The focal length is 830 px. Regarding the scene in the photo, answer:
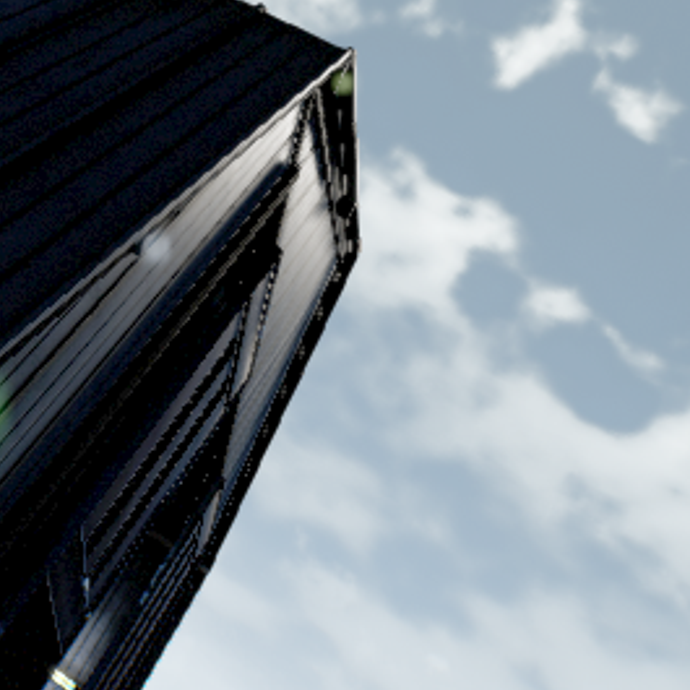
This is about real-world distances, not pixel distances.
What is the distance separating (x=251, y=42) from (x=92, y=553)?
317 inches

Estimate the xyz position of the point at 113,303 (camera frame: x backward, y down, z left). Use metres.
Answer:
(-8.75, -0.45, 2.49)

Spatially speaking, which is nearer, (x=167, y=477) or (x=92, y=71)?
(x=92, y=71)

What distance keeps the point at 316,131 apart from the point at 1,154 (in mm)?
6430

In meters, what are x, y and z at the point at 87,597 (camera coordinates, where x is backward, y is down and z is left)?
(-14.34, 3.94, 4.27)

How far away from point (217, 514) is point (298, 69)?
19.6 m

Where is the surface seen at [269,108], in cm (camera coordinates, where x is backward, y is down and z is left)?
(-942, -277, 92)

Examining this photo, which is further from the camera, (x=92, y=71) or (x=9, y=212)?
(x=92, y=71)

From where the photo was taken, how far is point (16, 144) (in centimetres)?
764

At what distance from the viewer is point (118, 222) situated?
24.3 feet

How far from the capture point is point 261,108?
9371mm

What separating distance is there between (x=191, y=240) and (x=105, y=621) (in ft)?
74.7

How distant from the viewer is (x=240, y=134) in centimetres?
889

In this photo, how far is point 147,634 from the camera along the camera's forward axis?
24816 mm

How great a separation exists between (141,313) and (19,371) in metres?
2.48

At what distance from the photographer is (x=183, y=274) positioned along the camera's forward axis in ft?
34.6

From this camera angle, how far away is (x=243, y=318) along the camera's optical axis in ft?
47.9

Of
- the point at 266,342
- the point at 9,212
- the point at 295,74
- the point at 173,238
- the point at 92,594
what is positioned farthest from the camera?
the point at 266,342

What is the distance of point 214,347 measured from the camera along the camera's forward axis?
540 inches

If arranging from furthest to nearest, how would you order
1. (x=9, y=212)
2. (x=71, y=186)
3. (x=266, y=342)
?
(x=266, y=342) > (x=71, y=186) > (x=9, y=212)

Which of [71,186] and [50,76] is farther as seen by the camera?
[50,76]

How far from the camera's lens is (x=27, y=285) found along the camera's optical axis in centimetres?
660

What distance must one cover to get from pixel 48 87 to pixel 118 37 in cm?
151
